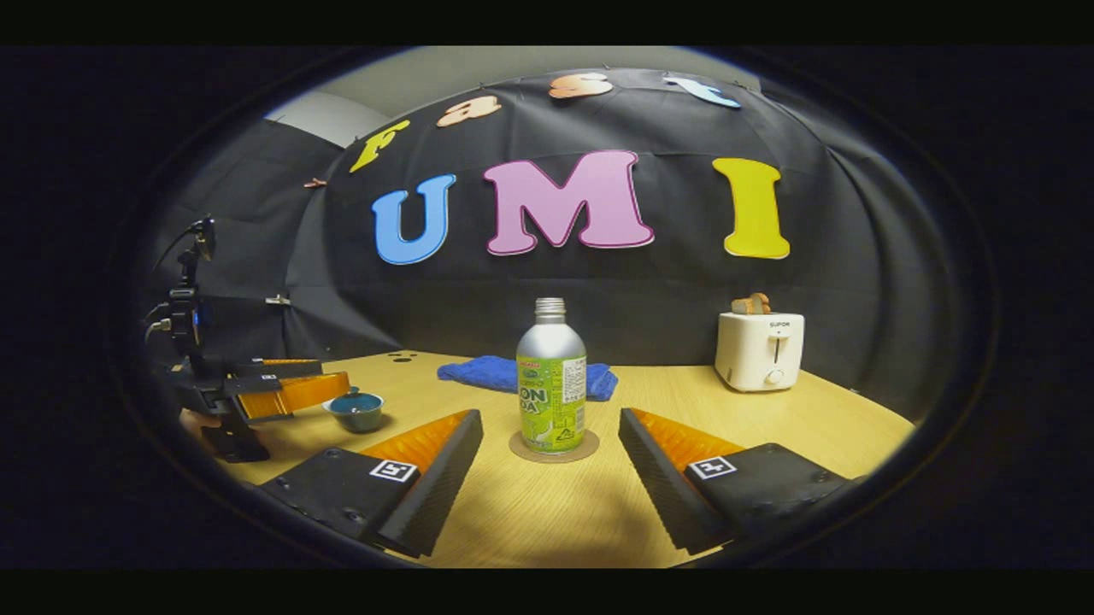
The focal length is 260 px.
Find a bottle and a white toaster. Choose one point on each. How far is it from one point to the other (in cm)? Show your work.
Bottle: pixel (552, 347), depth: about 21.3 cm
White toaster: pixel (757, 360), depth: about 32.5 cm
Gap across the image: about 36.3 cm
Depth gap = 32.5 - 21.3 = 11.2 cm
Distance = sqrt(gap across the image^2 + depth gap^2) = sqrt(36.3^2 + 11.2^2) = 38.0 cm
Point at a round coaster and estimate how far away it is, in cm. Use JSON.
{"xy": [591, 442], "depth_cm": 25.4}
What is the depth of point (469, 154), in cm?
47.1
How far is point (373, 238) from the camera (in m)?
0.585
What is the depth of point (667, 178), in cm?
41.1
